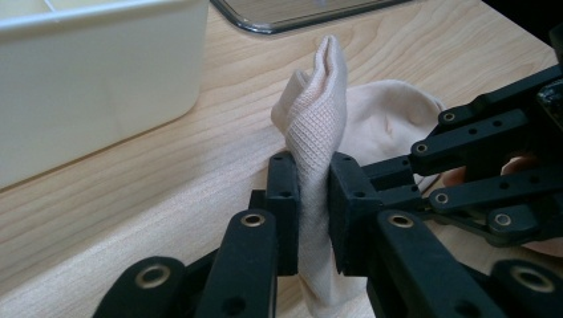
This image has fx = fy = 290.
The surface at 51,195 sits 13.1cm from the camera.
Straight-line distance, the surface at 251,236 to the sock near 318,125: 4.7cm.
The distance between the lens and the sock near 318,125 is 9.6cm.
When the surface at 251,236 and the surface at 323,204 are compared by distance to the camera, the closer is the surface at 251,236.
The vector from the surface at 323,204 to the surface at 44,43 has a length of 10.1cm.
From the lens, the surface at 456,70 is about 28.4cm away.
